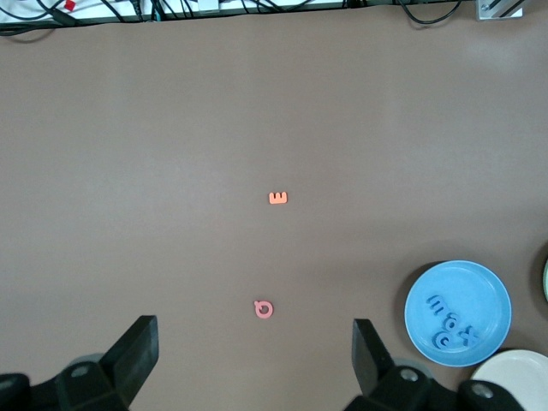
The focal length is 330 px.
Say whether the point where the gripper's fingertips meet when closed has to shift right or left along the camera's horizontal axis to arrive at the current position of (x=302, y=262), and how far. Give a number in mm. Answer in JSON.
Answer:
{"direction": "right", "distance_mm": 59}

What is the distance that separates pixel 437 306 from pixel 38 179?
79.6cm

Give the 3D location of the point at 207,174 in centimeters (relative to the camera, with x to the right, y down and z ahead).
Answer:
(-13.0, -6.6, 62.6)

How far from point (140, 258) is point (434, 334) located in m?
0.577

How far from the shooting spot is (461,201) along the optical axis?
627mm

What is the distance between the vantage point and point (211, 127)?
62.5 centimetres

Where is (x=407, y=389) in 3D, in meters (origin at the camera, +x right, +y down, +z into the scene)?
(0.039, 0.053, 0.098)

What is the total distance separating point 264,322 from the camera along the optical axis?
630mm

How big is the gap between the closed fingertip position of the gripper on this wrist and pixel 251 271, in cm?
46.9

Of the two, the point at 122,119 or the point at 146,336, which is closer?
the point at 146,336

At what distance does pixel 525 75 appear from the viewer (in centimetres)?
62.3

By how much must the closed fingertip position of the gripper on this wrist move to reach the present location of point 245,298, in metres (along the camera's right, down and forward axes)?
(-0.049, 0.107, 0.465)

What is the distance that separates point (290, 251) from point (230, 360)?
24.0cm

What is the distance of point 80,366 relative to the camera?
4.20 inches

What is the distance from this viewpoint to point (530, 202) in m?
0.627

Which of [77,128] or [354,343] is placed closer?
[354,343]

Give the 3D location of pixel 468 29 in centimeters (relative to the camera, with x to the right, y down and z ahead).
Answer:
(36.4, -34.0, 62.2)

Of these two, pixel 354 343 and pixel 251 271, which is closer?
pixel 354 343

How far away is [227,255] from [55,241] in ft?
1.087

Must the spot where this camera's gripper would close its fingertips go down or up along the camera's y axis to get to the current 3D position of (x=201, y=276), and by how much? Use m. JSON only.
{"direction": "down", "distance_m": 0.065}

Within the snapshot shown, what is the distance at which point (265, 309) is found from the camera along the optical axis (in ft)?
2.057

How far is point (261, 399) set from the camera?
2.078 feet

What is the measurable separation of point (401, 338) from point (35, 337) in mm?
702

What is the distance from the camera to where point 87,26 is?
2.043 ft

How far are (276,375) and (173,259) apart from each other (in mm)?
296
